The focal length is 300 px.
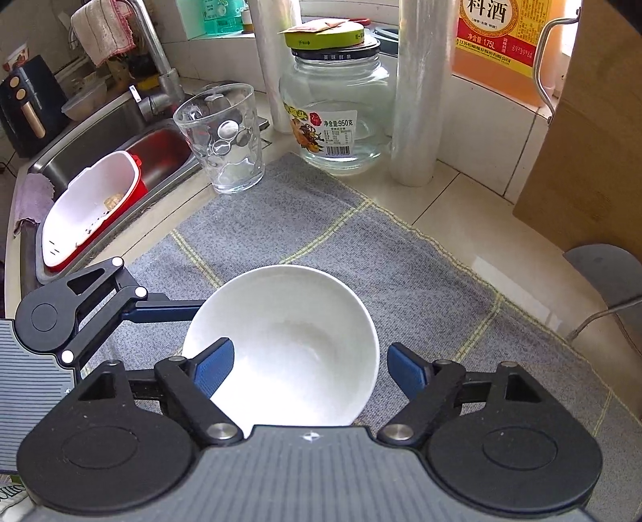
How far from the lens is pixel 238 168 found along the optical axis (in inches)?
10.85

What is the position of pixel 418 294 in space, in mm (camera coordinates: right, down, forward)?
(82, 14, 215)

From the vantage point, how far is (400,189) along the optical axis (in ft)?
0.93

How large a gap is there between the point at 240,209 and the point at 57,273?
0.876 feet

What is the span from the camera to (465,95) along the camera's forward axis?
21.9cm

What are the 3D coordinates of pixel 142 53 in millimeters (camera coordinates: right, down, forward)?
(-453, -599, 538)

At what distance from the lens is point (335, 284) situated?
17.0cm

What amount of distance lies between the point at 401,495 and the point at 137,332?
0.25 metres

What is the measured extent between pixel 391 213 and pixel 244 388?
190mm

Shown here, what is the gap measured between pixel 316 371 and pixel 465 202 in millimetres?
218

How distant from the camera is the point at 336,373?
0.579 feet

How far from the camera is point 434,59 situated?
0.558ft

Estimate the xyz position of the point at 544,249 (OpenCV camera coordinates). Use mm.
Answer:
(230, -26, 226)

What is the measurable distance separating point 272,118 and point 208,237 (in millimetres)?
195

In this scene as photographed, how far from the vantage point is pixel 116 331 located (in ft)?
0.71

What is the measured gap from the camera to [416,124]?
0.745ft

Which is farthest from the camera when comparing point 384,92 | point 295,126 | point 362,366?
point 295,126

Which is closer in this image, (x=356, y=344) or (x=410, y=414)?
(x=410, y=414)

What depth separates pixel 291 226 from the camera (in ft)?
0.87

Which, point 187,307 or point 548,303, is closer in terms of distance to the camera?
point 187,307

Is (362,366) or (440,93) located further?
(440,93)

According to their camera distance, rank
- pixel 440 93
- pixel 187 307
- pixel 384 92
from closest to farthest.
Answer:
pixel 187 307 → pixel 440 93 → pixel 384 92

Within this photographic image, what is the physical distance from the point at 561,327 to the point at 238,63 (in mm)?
597
